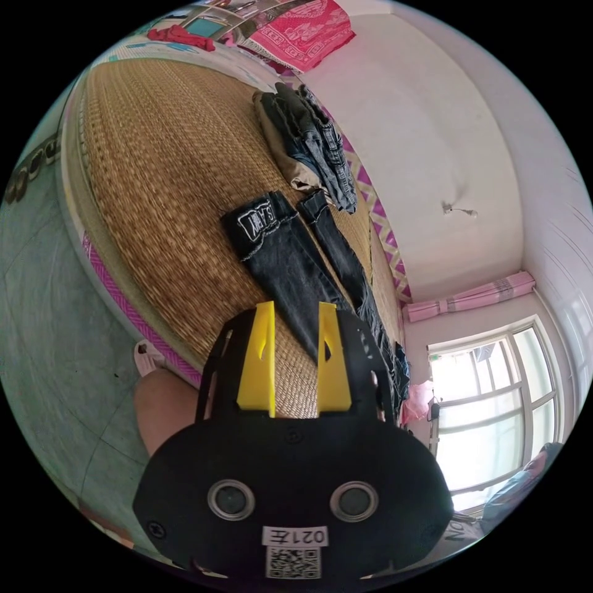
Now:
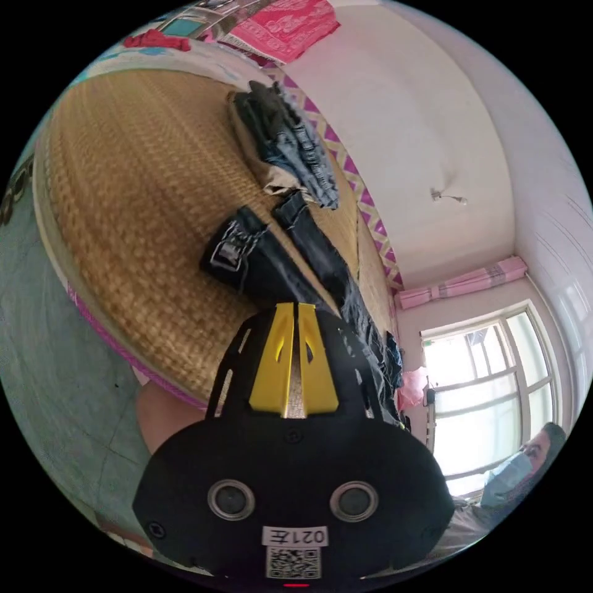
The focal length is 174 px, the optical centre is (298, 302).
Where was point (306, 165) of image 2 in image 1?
[330, 165]
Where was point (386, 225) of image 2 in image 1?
[397, 236]
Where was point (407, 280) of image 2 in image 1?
[416, 292]
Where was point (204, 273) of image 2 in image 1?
[234, 247]
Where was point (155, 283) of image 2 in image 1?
[184, 245]
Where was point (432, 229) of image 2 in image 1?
[442, 242]
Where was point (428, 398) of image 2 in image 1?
[433, 412]
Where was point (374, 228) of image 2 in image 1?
[385, 240]
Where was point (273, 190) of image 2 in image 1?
[298, 186]
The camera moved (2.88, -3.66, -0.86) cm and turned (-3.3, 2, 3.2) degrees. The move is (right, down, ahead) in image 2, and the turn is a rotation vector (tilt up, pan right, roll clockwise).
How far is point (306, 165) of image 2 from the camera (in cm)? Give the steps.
Match in image 1: (330, 165)
Lens distortion: too large to triangulate
Estimated depth: about 34.2 cm
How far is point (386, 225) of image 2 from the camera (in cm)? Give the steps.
Match in image 1: (397, 236)
Lens distortion: too large to triangulate
Estimated depth: about 204.5 cm
